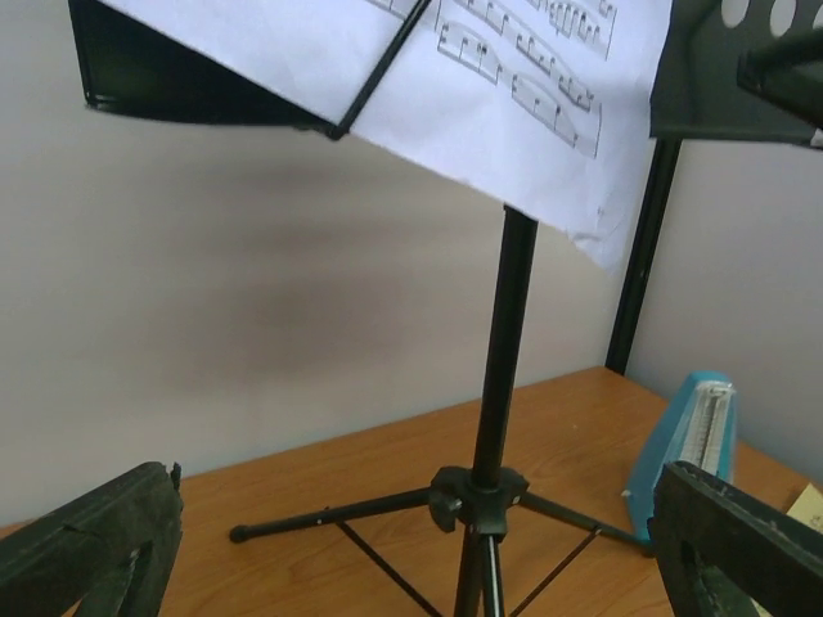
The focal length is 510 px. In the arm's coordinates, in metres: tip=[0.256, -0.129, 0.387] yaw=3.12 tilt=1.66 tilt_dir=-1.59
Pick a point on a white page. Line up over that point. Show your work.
White page: pixel (516, 97)
Going straight down, the gripper lands: below the image
Error right in the image ≈ 0.028 m
Error up in the image ≈ 0.099 m
Image right, in the arm's axes = (cos(yaw), sin(yaw)) = (cos(3.12), sin(3.12)) = (-1.000, 0.022)
Image up, in the arm's axes = (-sin(yaw), cos(yaw)) = (-0.022, -1.000)
Move = error right · image right + error up · image up = 0.028 · (-1.000, 0.022) + 0.099 · (-0.022, -1.000) = (-0.030, -0.098) m
Goal = tip + move = (0.256, -0.129) + (-0.030, -0.098) = (0.226, -0.227) m
Length of the move = √((-0.030)² + (-0.098)²) = 0.102 m
Lined up before the move (within 0.02 m)? 0.102 ≥ 0.02, so no
